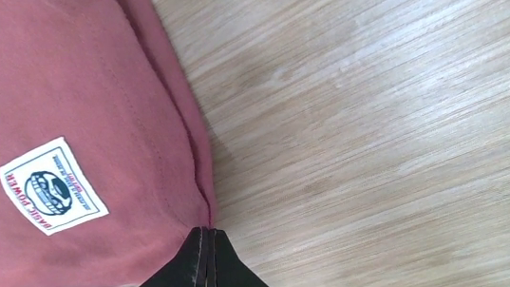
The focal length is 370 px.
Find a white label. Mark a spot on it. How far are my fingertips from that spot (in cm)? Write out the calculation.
Where the fingertips would meet: pixel (208, 238), depth ≈ 14.9 cm
White label: pixel (46, 183), depth ≈ 16.8 cm
Ahead = object depth - fingertip depth = 16.8 - 14.9 = 1.9 cm
Right of the fingertips ≈ -7.4 cm
Down from the fingertips ≈ -2.2 cm
Total distance = √(ahead² + right² + down²) = √(1.9² + (-7.4)² + (-2.2)²) = 8.0 cm
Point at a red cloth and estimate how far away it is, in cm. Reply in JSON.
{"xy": [28, 55], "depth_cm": 14.4}
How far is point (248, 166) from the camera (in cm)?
15.0
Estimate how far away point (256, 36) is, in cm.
12.8
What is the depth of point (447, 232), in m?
0.147
